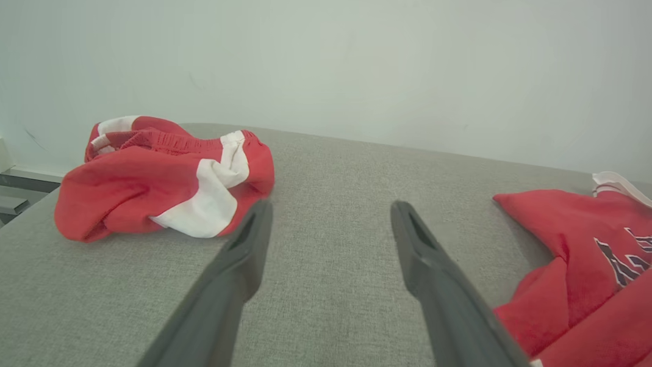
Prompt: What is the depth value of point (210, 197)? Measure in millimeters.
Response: 234

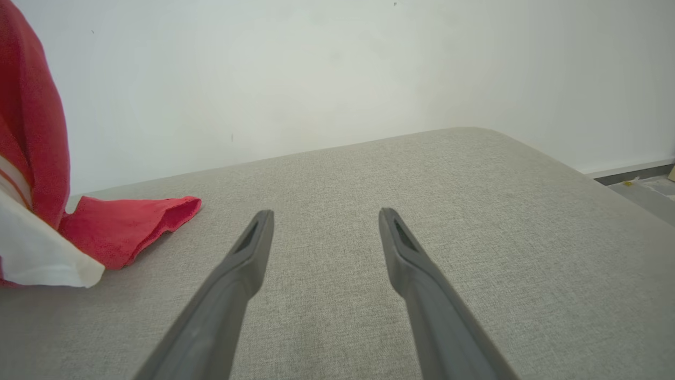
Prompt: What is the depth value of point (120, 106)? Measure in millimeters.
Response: 539

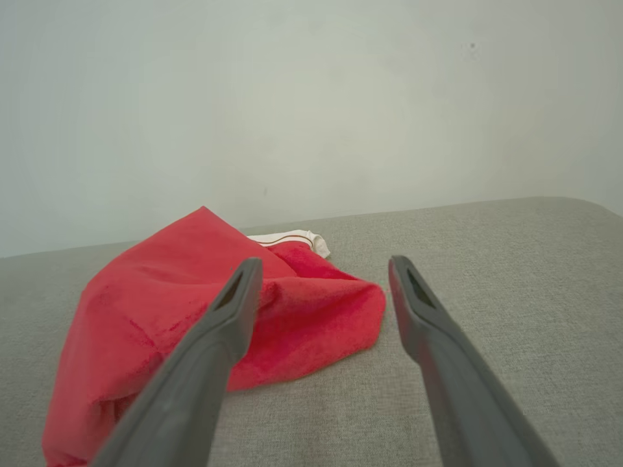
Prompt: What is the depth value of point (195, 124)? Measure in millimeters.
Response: 591

